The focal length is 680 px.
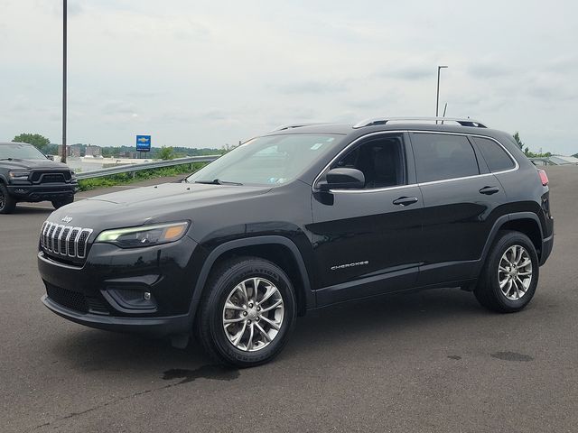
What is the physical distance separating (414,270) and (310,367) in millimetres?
1351

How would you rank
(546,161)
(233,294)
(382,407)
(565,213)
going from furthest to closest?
(546,161) > (565,213) > (233,294) > (382,407)

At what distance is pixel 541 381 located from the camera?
4414 mm

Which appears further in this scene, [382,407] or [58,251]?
[58,251]

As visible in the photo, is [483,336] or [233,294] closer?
[233,294]

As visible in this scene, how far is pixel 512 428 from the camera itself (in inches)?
144

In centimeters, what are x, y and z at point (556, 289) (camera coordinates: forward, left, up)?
(736, -290, -79)

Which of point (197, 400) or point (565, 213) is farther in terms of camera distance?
point (565, 213)

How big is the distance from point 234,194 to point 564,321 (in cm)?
324

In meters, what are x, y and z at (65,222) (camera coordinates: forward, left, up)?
(4.68, 1.54, -0.04)

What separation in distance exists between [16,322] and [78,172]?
17.6 m

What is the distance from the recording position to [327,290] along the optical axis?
501cm

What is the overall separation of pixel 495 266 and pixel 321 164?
206 centimetres

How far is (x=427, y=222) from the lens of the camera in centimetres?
559

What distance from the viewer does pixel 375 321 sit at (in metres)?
5.97

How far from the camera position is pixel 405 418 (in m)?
3.78

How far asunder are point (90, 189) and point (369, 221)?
18.4 meters

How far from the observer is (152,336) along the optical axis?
4352 mm

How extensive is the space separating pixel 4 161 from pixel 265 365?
12855 millimetres

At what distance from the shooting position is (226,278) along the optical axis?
451 centimetres

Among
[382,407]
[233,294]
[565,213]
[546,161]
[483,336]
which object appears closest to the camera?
[382,407]

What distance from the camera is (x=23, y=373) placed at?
4531 millimetres

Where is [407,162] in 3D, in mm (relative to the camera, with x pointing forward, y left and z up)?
(5652, -989, 448)
